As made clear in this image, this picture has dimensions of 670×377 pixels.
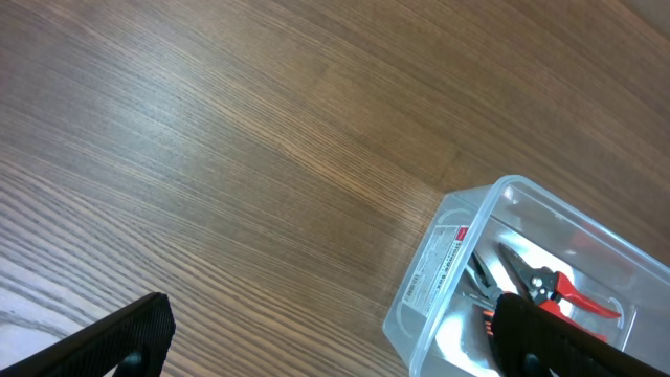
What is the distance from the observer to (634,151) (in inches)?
16.51

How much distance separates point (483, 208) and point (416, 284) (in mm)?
94

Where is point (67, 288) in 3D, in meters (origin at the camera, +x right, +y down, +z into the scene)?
(-0.227, 0.084, 0.285)

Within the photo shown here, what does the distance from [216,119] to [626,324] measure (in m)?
0.520

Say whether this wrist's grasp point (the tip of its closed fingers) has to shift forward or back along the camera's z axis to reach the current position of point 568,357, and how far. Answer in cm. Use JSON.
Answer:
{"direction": "back", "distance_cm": 2.9}

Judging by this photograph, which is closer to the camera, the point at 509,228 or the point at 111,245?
the point at 111,245

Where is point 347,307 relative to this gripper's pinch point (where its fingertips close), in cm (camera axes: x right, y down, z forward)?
(1.2, 8.2, 23.8)

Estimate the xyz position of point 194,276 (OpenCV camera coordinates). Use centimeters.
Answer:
(-12.7, 7.9, 30.6)

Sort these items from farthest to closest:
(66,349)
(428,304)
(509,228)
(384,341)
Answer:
(509,228)
(384,341)
(428,304)
(66,349)

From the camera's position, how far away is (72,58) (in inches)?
11.57

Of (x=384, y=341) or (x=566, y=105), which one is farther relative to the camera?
(x=566, y=105)

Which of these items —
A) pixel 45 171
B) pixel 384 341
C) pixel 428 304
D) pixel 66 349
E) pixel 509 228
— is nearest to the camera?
pixel 66 349

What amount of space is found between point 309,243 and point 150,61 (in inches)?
8.76

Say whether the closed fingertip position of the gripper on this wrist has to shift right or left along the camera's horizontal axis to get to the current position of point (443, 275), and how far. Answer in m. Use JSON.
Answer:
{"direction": "right", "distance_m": 0.084}

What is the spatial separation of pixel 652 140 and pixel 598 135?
3.32 inches

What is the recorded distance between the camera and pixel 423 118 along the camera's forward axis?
36.1 cm

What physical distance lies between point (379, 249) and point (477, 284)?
0.369 feet

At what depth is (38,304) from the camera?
0.919 ft

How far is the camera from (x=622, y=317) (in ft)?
1.318

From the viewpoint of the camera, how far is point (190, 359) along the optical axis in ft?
0.991

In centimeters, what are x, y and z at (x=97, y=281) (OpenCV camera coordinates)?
(-20.4, 7.9, 28.9)

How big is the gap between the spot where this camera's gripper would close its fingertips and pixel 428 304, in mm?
189

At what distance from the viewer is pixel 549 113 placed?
15.55 inches

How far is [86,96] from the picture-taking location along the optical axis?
294mm

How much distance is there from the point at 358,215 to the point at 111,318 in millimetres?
275

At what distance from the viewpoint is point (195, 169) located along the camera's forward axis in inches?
12.21
